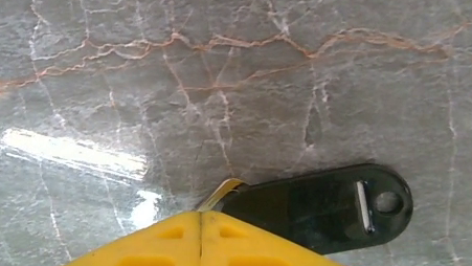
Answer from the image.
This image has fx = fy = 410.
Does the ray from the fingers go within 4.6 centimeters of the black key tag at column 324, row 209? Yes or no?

yes

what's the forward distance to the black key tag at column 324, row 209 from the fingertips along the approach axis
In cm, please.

0.8

